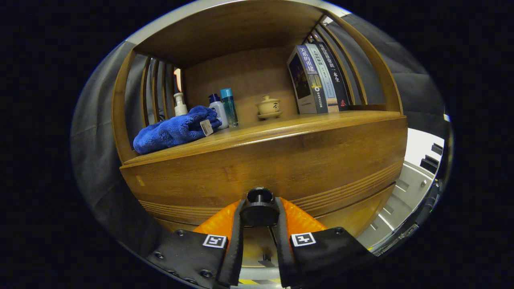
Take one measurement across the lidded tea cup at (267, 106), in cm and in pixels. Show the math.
Physical span ≈ 7.4 cm
Opposite edges: (257, 108), (279, 105)
Span in the image = sqrt((279 - 257)^2 + (108 - 105)^2) = 22 px
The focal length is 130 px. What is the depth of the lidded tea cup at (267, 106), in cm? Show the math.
Distance from the camera = focal length * physical span / span in the image = 130 * 7.4 / 22 = 43.7 cm
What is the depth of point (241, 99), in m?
0.491
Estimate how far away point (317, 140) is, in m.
0.134
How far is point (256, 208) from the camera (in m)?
0.108
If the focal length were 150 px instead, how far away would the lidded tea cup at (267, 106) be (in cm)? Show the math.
Distance from the camera = focal length * physical span / span in the image = 150 * 7.4 / 22 = 50.5 cm
